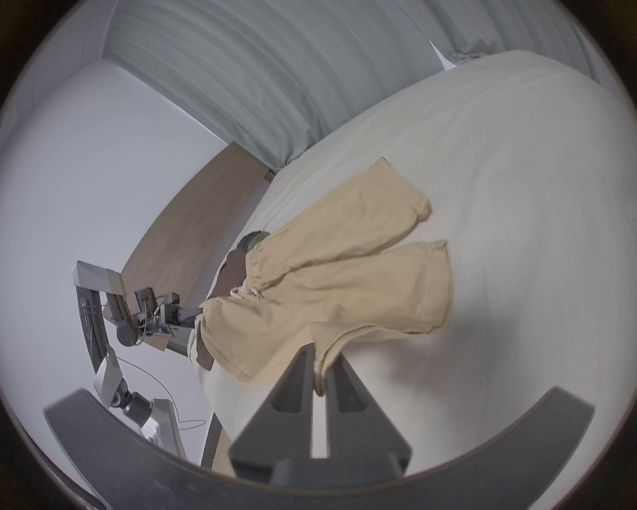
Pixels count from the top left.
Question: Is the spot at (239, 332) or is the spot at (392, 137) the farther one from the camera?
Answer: the spot at (392, 137)

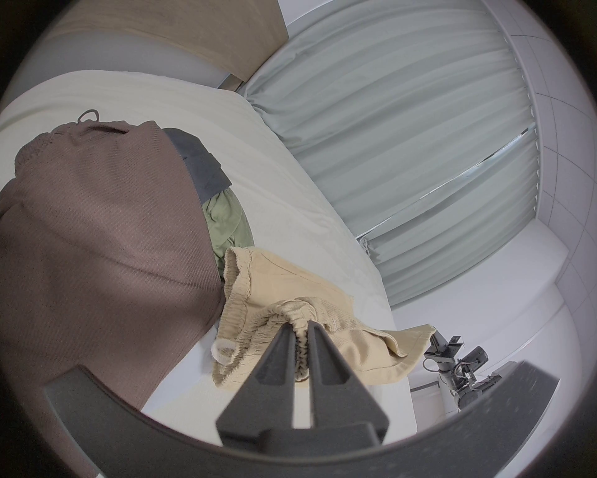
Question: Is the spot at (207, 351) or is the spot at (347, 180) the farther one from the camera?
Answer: the spot at (347, 180)

